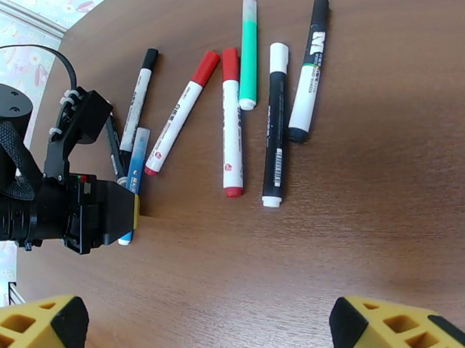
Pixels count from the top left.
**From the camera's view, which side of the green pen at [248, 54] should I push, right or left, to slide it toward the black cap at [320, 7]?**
left

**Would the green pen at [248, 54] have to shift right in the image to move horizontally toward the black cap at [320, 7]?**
yes

